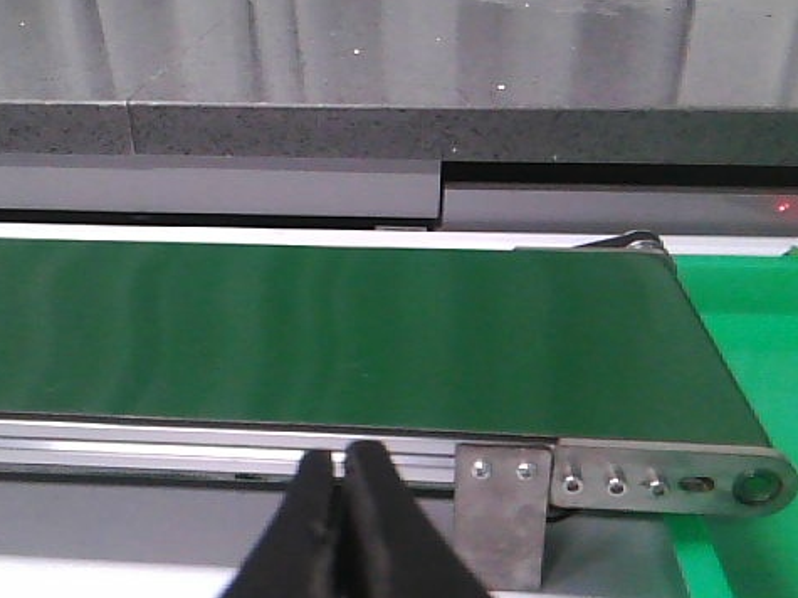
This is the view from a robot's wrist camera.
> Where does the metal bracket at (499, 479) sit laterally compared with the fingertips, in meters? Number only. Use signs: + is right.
0.054
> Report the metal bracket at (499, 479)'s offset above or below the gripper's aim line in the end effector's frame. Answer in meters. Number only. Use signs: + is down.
0.099
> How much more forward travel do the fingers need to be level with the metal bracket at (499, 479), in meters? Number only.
0.155
